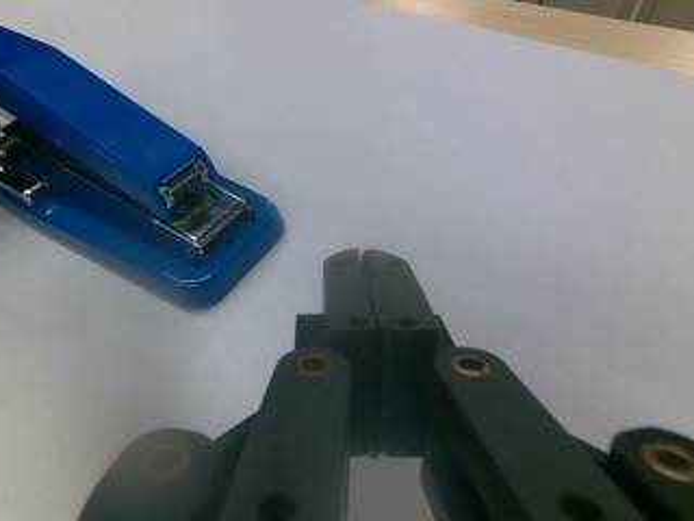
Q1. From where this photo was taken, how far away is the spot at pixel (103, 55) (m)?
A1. 0.278 m

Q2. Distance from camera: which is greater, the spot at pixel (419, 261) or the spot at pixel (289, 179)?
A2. The spot at pixel (289, 179)

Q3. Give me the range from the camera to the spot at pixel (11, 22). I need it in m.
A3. 0.318 m

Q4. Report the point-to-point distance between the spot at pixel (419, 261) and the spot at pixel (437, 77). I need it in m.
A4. 0.125 m

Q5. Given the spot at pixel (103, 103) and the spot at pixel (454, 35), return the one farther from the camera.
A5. The spot at pixel (454, 35)

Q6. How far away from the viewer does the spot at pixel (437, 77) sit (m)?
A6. 0.244 m

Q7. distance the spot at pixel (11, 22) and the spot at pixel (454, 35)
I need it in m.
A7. 0.304 m

